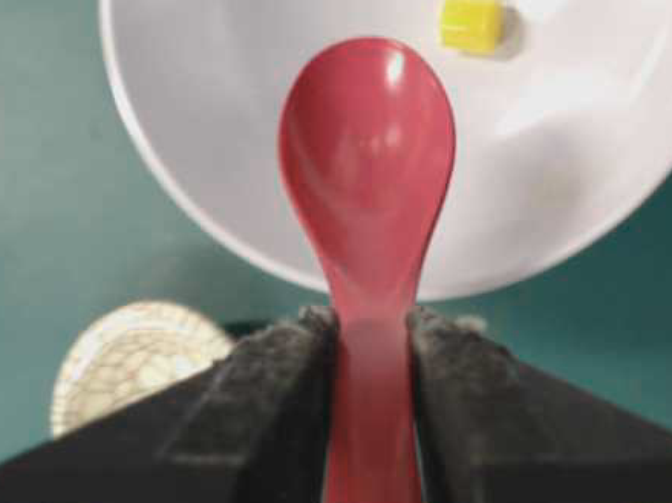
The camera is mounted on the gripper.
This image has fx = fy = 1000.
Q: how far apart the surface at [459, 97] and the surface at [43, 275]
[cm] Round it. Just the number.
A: 15
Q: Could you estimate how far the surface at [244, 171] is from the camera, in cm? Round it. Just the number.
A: 26
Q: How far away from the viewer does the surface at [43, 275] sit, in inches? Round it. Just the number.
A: 13
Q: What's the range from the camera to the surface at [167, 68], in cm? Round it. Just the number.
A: 26
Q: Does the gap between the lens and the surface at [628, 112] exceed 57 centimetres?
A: no
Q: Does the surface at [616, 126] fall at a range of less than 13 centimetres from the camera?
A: no
